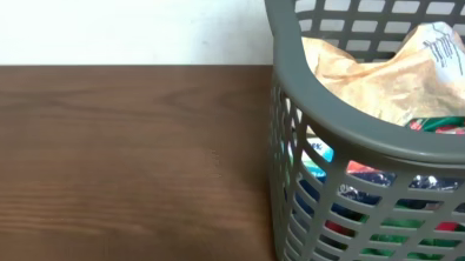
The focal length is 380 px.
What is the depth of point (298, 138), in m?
0.261
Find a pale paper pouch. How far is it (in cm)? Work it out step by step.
Pixel: (432, 84)
Opposite edges: (406, 38), (415, 117)
Size in pixels = sqrt((415 - 406)^2 + (117 - 38)^2) = 80 px
Actual size: about 8.4 cm
Distance = focal length * actual size / size in pixels = 380 * 8.4 / 80 = 39.9 cm
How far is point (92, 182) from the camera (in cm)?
50.7
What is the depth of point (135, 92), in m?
0.637
